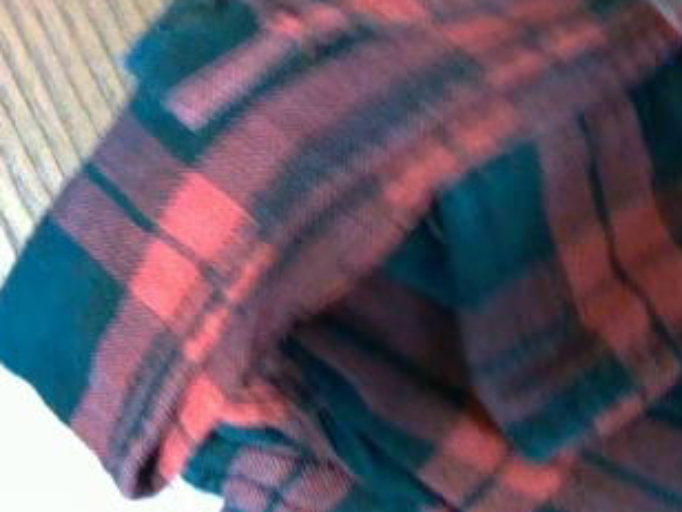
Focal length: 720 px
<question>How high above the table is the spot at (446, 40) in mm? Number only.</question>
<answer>56</answer>
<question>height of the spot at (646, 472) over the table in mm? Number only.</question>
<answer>45</answer>
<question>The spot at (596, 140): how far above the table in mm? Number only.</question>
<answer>52</answer>
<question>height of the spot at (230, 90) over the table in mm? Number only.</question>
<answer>51</answer>
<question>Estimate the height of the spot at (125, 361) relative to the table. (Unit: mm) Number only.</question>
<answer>43</answer>
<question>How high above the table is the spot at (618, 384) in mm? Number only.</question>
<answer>48</answer>
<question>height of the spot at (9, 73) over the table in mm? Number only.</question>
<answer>0</answer>
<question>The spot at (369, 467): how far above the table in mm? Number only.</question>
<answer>40</answer>
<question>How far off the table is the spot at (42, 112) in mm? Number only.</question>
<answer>0</answer>
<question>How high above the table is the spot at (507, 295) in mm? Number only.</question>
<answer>51</answer>
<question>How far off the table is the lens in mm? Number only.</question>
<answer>193</answer>
